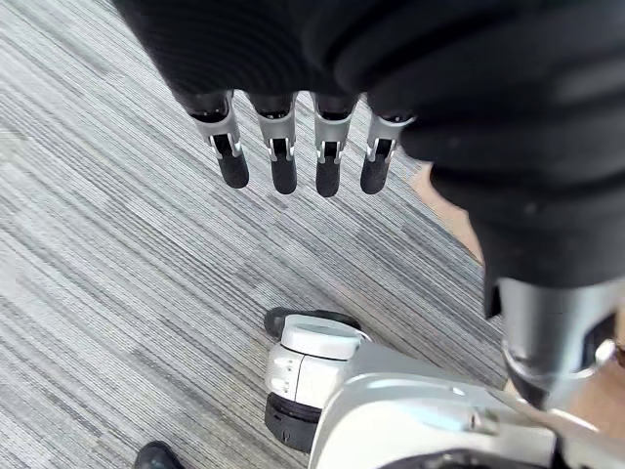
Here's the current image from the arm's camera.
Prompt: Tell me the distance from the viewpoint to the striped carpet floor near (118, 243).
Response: 55.8 cm.

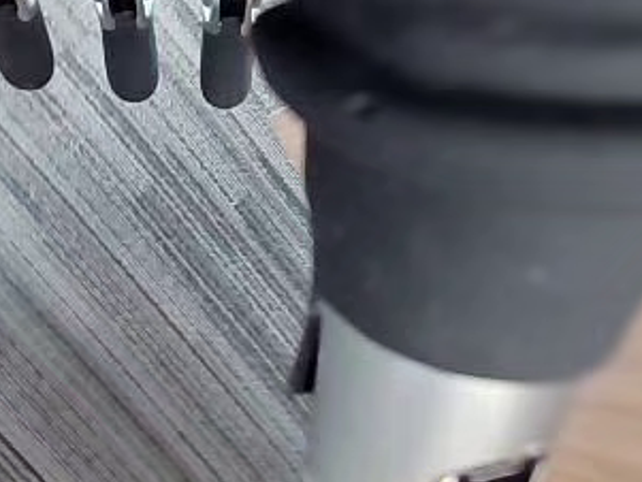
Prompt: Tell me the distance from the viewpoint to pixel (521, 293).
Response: 5.9 cm.

